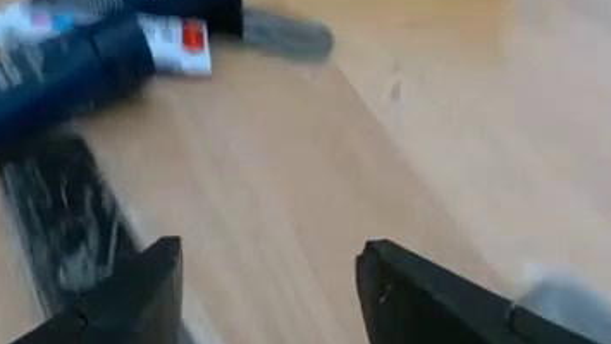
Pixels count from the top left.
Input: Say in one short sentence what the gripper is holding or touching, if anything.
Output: The gripper's jaws are open and don't appear to be holding anything.
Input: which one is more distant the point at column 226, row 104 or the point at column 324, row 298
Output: The point at column 226, row 104
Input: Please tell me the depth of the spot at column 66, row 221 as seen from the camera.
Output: About 15.3 cm
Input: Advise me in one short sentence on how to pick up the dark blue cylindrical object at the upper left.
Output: Grip it firmly across its narrow width so that it doesn't roll away.
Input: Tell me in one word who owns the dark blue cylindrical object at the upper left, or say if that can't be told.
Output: Unknown
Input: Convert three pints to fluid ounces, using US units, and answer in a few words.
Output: 48 US fluid ounces
